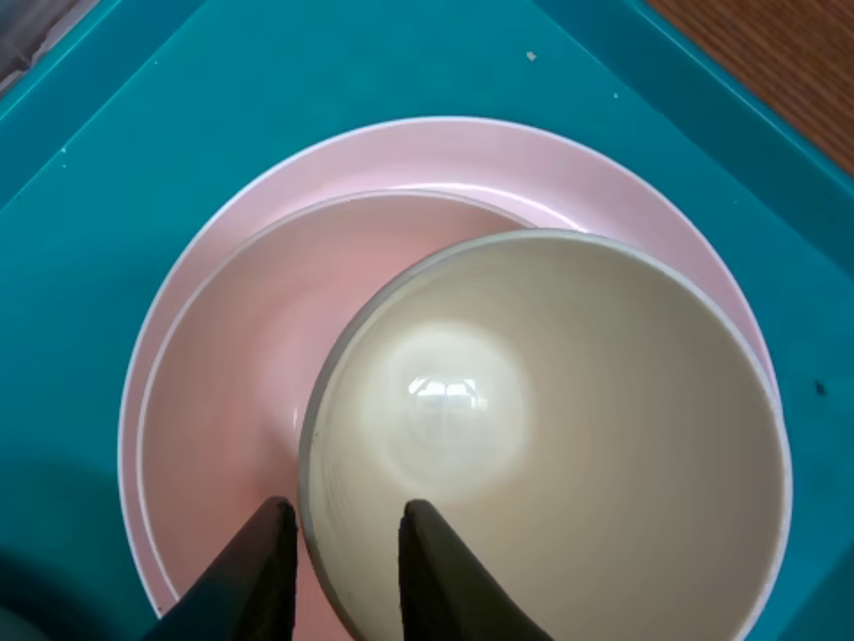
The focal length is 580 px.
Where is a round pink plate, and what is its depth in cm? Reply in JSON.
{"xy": [490, 161], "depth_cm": 17.2}
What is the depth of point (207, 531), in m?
0.162
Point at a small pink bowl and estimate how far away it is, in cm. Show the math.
Position in the image: (265, 317)
Endpoints: (146, 513), (417, 192)
Size in pixels = √((417 − 146)² + (513 − 192)²) = 420 px
True size ≈ 11.8 cm
Depth = focal length × true size / size in pixels = 580 × 11.8 / 420 = 16.3 cm
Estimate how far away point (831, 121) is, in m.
0.198
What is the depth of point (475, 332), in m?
0.132
